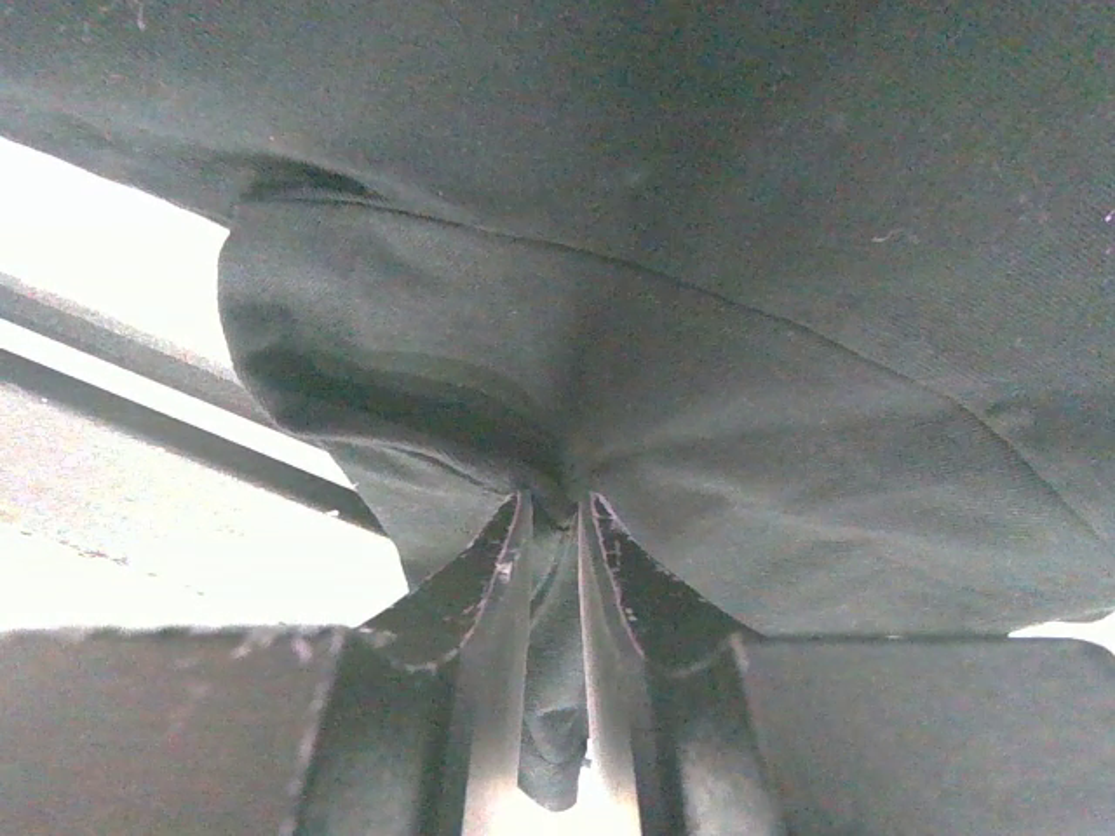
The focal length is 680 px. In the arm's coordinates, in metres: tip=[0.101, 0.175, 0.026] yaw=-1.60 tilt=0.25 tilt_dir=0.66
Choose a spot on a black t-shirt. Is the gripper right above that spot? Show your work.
Black t-shirt: pixel (696, 401)
Spot straight below the gripper: (565, 453)
Offset right in the picture ~ 0.028 m
Offset up in the picture ~ 0.019 m
Picture right, in the arm's axes = (cos(yaw), sin(yaw)) = (cos(-1.60), sin(-1.60)) = (-0.029, -1.000)
Picture up, in the arm's axes = (-sin(yaw), cos(yaw)) = (1.000, -0.029)
Move = offset right * picture right + offset up * picture up = 0.028 * (-0.029, -1.000) + 0.019 * (1.000, -0.029) = (0.018, -0.029) m
Goal = tip + move = (0.101, 0.175) + (0.018, -0.029) = (0.119, 0.146) m
Distance to move = sqrt(0.018**2 + (-0.029)**2) = 0.034 m
Lined up (within 0.02 m)? 0.034 >= 0.02, so no
